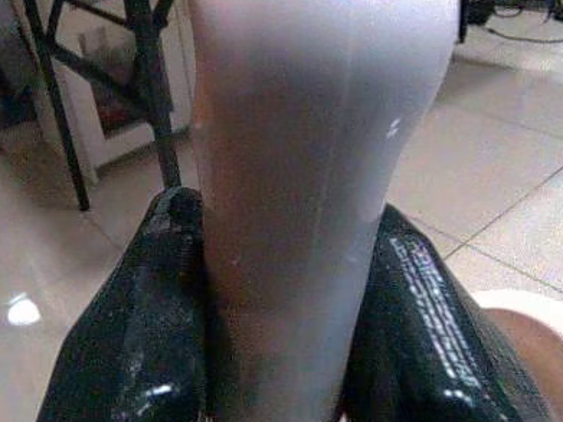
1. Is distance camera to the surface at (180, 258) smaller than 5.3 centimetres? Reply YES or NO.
NO
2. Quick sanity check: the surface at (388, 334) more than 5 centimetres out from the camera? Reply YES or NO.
YES
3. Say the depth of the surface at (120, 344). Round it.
~6 centimetres
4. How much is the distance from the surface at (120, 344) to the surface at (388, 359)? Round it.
~3 centimetres
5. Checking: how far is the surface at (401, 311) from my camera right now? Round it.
~7 centimetres
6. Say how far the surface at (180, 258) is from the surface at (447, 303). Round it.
~3 centimetres
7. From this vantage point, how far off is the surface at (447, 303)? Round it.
~7 centimetres
